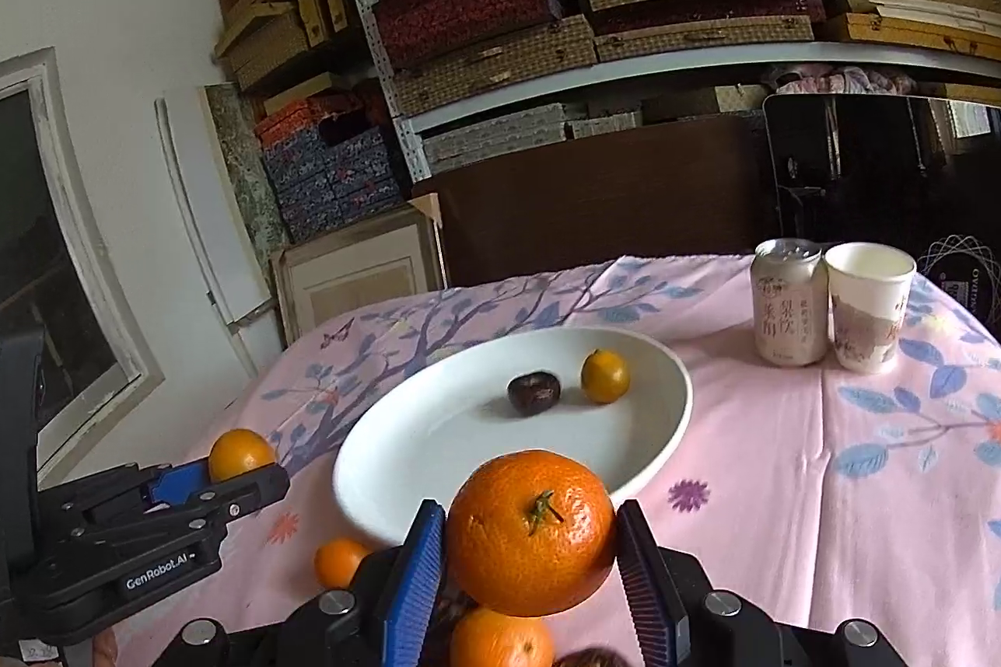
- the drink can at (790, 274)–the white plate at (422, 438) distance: 311 millimetres
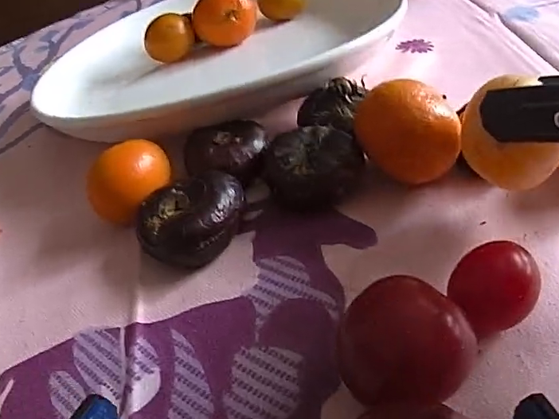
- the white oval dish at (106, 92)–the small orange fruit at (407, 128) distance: 232 millimetres
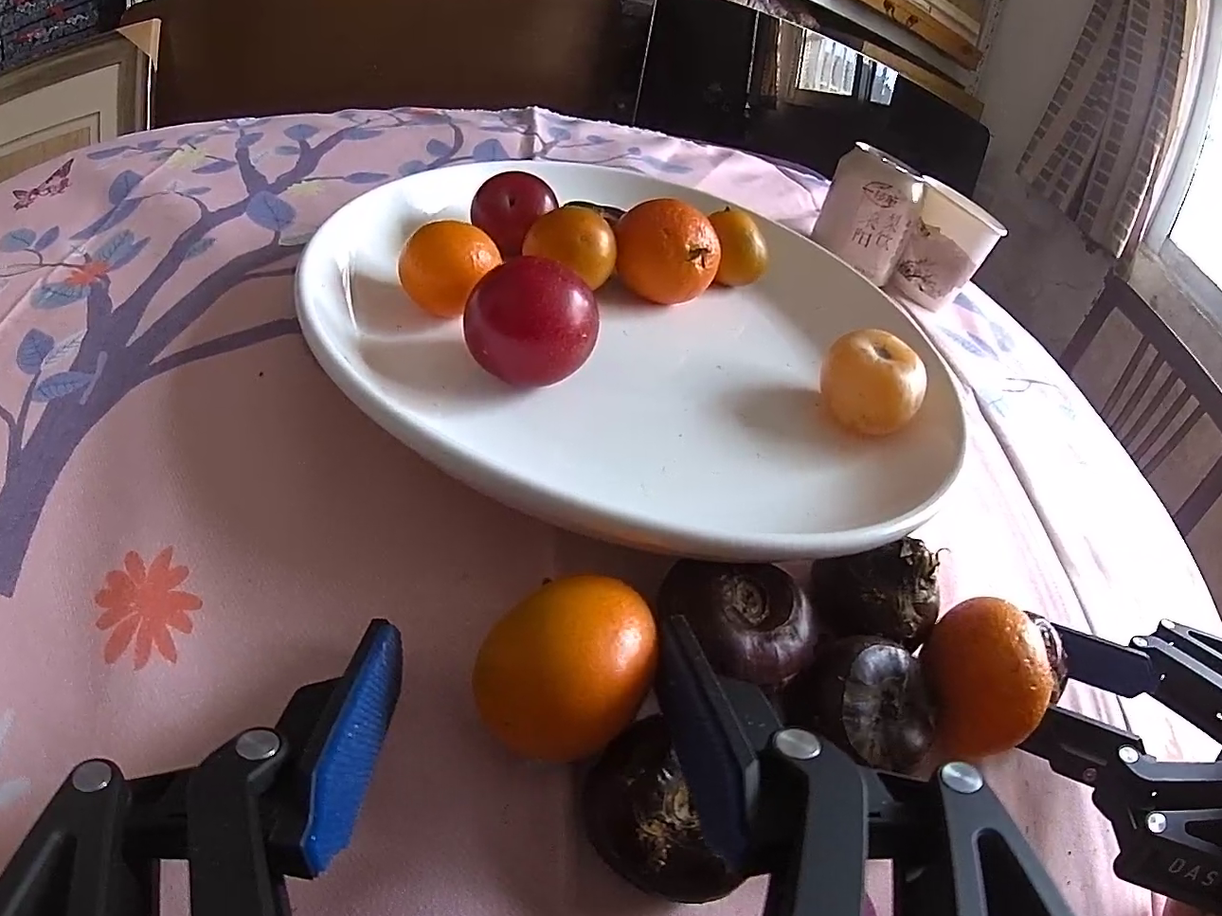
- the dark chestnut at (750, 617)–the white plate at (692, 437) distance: 70 millimetres
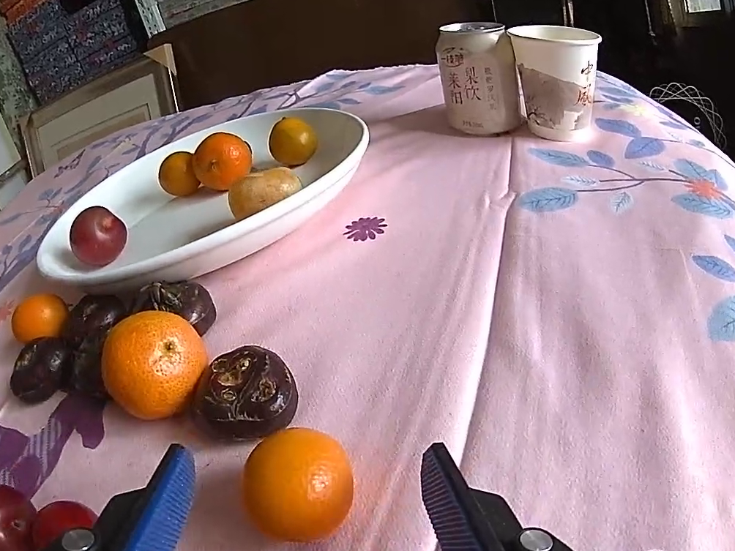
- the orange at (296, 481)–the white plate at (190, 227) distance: 226 millimetres
